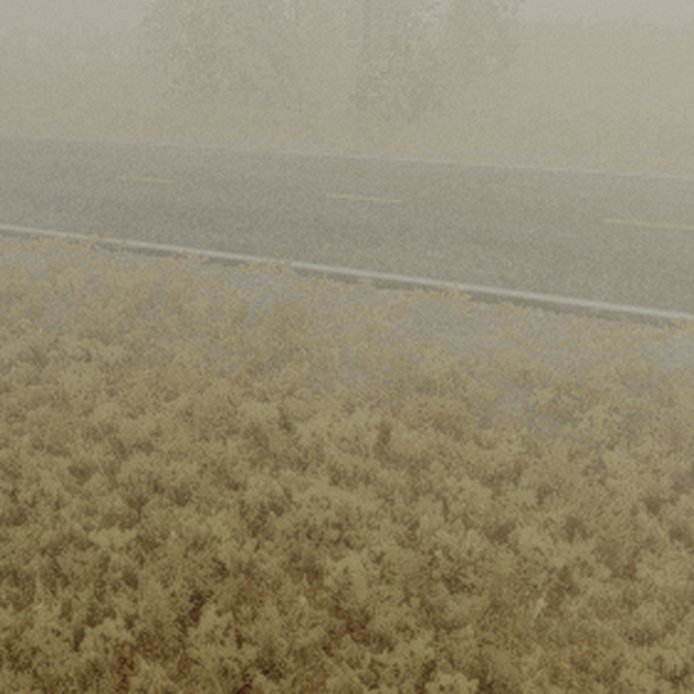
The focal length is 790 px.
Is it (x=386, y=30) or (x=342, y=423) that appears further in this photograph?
(x=386, y=30)

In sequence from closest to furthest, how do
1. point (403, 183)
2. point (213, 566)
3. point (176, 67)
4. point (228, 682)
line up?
point (228, 682) → point (213, 566) → point (403, 183) → point (176, 67)

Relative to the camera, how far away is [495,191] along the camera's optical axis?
18495 mm

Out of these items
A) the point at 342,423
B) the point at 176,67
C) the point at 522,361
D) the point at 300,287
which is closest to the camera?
the point at 342,423

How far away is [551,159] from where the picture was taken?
2142 centimetres

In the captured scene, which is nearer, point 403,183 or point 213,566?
point 213,566

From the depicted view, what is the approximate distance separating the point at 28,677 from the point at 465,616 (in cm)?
421

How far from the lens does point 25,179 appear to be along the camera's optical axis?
19.9 m

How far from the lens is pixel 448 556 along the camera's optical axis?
30.3 feet

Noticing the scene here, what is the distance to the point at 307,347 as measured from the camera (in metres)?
12.3

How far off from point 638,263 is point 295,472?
8.21 m

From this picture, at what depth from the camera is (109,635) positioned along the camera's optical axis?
7671mm

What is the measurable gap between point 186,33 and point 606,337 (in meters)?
18.8

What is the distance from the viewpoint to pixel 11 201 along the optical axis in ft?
60.8

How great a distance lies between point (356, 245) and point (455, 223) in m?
2.25

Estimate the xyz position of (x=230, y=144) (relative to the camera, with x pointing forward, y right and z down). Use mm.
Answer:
(23204, -3565, -6163)

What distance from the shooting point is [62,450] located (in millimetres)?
10376

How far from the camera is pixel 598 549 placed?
916cm

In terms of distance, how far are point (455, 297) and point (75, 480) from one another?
7.22m

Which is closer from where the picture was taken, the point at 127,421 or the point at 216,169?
the point at 127,421

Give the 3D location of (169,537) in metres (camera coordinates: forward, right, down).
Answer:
(8.87, -2.04, 2.11)

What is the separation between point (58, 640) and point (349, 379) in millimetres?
6003
